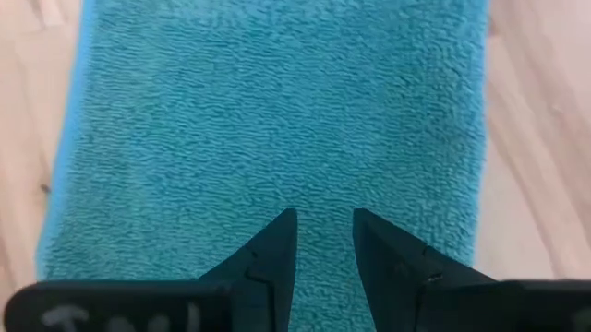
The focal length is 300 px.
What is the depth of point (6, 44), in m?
0.130
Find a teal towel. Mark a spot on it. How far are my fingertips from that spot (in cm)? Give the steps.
Where the fingertips would meet: at (326, 217), depth ≈ 10.9 cm
Teal towel: at (259, 106), depth ≈ 12.4 cm
Ahead = object depth - fingertip depth = 12.4 - 10.9 = 1.5 cm
Right of the fingertips ≈ -2.6 cm
Down from the fingertips ≈ -4.4 cm
Straight-line distance = sqrt(ahead^2 + right^2 + down^2) = sqrt(1.5^2 + (-2.6)^2 + (-4.4)^2) = 5.3 cm
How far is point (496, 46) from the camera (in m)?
0.129
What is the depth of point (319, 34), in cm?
12.7
